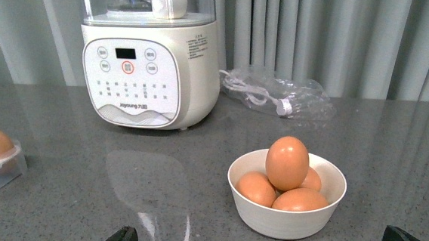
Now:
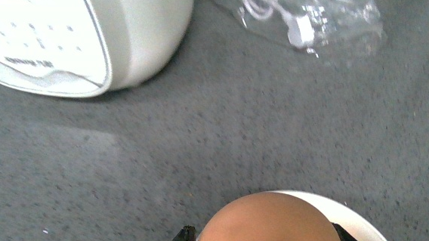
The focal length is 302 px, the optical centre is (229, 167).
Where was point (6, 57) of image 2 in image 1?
[121, 104]
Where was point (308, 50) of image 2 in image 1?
[289, 116]
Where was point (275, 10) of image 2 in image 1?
[267, 98]
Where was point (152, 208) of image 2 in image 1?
[201, 175]
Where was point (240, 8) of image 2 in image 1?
[246, 98]
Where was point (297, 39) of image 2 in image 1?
[282, 110]
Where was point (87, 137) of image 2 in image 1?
[157, 149]
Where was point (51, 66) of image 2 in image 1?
[146, 107]
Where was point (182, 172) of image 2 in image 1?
[217, 163]
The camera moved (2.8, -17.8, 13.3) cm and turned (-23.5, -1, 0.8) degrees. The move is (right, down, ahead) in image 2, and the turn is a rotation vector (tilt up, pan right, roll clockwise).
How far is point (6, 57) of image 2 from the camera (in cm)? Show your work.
Same point in image 1: (121, 104)
Lens distortion: small
Without the rotation = (121, 104) rotated by (23.5, 1, -0.8) degrees = (104, -44)
Disparity in y = -44 - 57 = -101 px
Pixels from centre = -44 - 167 = -211 px
Depth = (focal length * move down - pixels from centre * move ahead) / disparity = (302 * (-17.8) - (-211) * 13.3) / (-101) = (-5375.6 - (-2806.3)) / (-101) = -2569.3 / (-101) = 25.4 cm
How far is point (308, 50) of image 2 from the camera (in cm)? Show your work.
Same point in image 1: (289, 116)
Lens distortion: small
Without the rotation = (289, 116) rotated by (23.5, 1, -0.8) degrees = (304, -31)
Disparity in y = -31 - 50 = -81 px
Pixels from centre = -31 - 167 = -198 px
Depth = (focal length * move down - pixels from centre * move ahead) / disparity = (302 * (-17.8) - (-198) * 13.3) / (-81) = (-5375.6 - (-2633.4)) / (-81) = -2742.2 / (-81) = 33.9 cm
